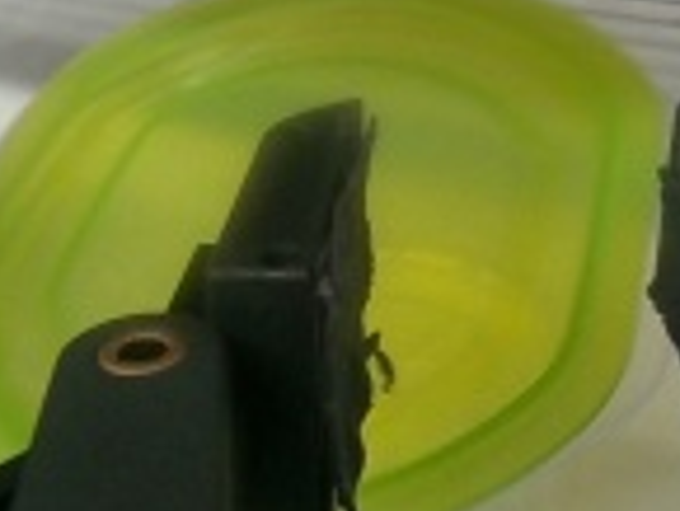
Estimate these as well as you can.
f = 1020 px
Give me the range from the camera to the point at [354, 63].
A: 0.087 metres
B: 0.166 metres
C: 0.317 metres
B
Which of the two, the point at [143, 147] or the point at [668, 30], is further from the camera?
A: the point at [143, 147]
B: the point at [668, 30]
B
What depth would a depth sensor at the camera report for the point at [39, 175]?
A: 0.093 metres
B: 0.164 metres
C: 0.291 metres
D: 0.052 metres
B
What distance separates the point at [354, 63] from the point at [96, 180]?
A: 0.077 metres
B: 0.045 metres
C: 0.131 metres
B
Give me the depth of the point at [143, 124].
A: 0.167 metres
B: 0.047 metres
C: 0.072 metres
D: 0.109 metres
A
